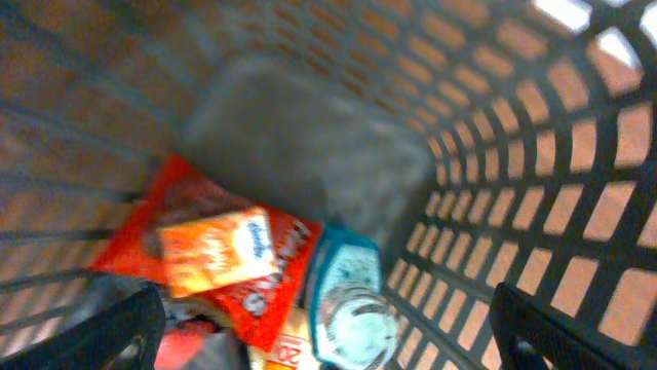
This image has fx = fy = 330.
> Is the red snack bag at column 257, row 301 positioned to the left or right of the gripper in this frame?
Left
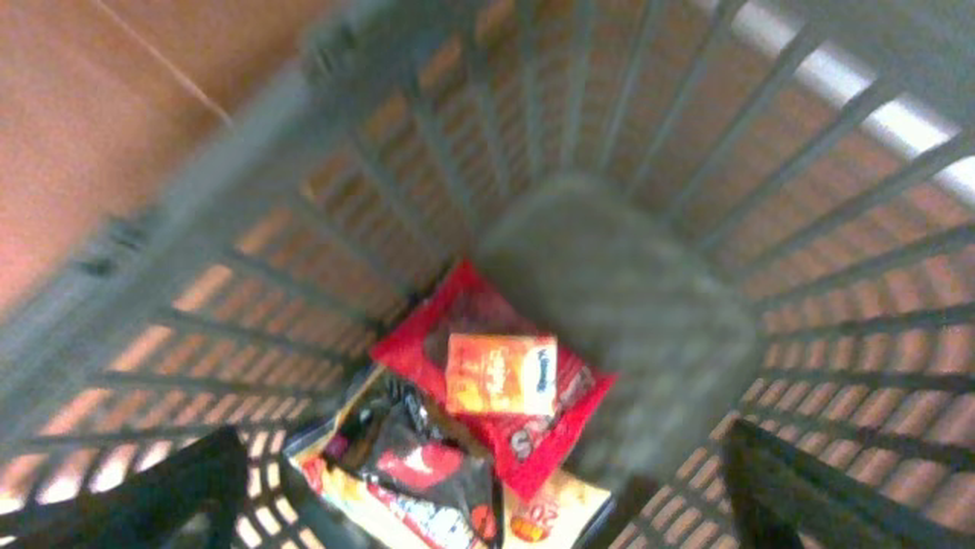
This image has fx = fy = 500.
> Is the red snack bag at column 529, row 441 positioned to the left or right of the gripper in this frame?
Right
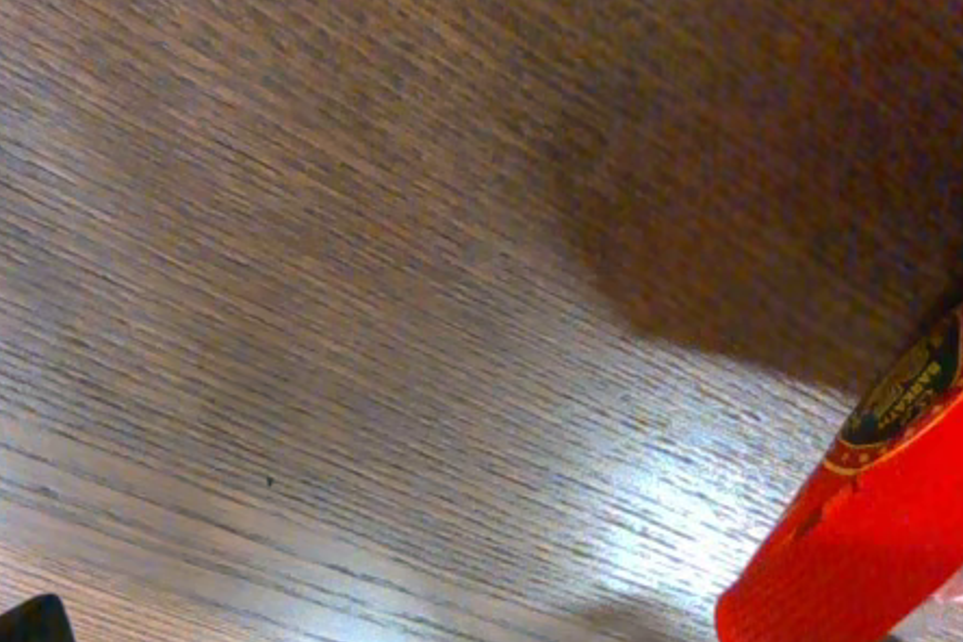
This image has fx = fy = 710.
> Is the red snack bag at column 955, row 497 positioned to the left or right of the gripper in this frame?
Right
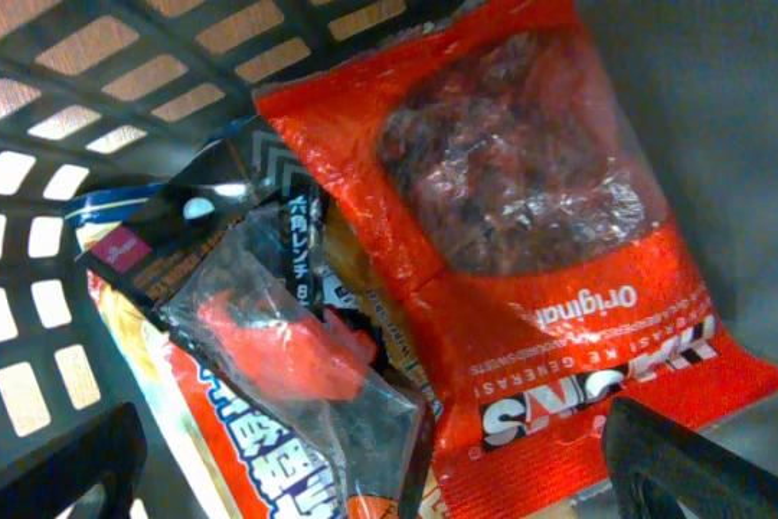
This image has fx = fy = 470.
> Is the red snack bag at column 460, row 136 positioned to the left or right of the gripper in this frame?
Right
